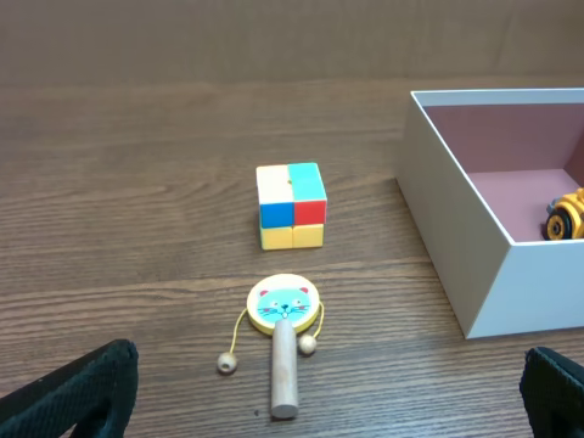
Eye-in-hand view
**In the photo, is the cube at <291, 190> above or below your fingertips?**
Above.

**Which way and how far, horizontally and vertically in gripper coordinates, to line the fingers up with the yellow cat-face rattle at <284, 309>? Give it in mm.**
31 mm left, 99 mm down.

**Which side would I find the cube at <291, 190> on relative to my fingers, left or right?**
Left.

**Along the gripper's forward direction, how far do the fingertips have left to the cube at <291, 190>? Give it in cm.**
Around 20.7 cm.

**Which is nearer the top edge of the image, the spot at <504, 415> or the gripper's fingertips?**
The gripper's fingertips.

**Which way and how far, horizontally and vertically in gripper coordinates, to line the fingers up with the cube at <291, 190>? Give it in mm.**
30 mm left, 38 mm down.

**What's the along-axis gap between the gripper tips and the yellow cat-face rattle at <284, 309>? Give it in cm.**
Around 14.2 cm.

